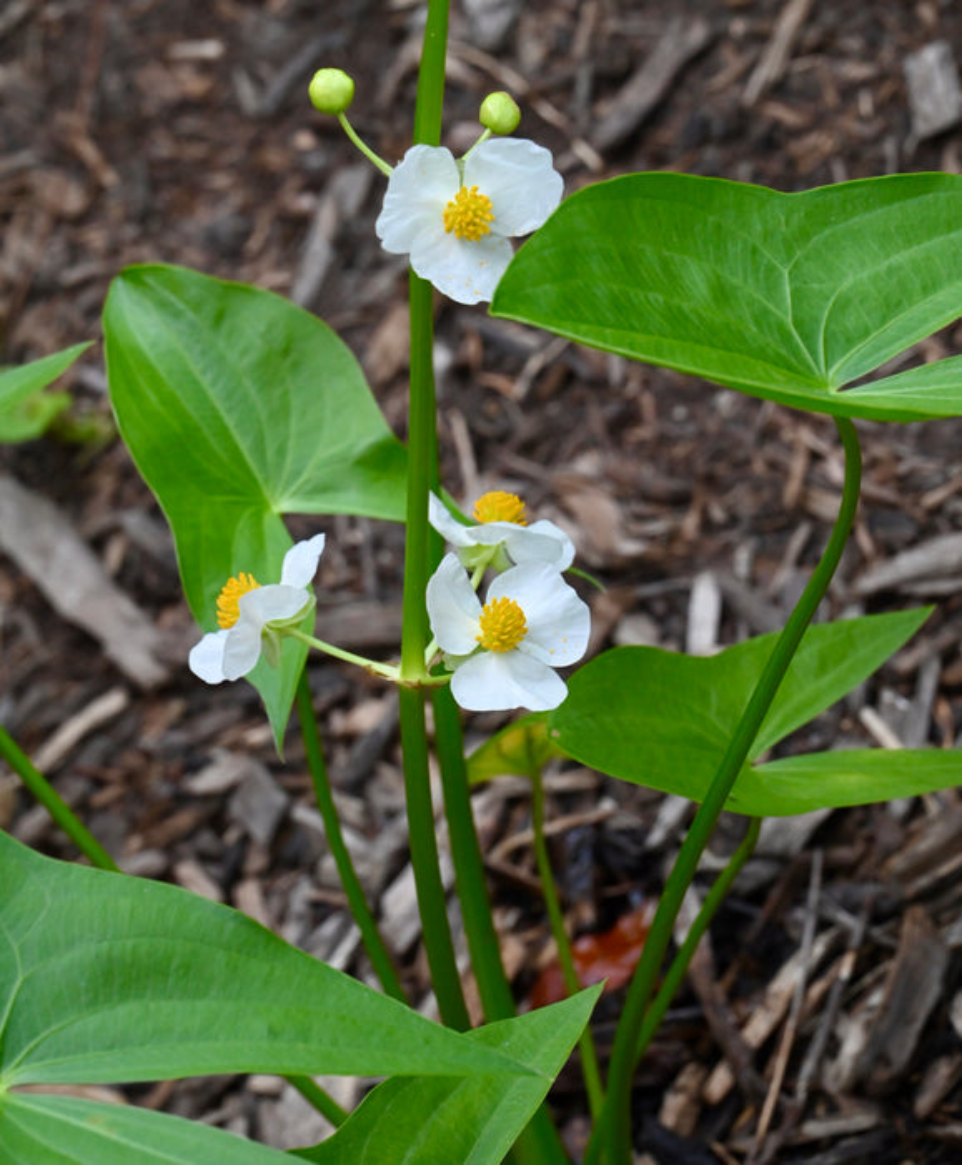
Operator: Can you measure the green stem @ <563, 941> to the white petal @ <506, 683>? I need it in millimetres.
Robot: My estimate is 120 mm.
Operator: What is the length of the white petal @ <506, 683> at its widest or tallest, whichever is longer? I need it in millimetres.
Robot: Estimated 20 mm.
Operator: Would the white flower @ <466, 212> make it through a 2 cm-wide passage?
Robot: no
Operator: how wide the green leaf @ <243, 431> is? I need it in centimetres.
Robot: About 5.4 cm across.
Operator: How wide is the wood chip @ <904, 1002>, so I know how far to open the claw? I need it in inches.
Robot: It's about 0.5 in across.
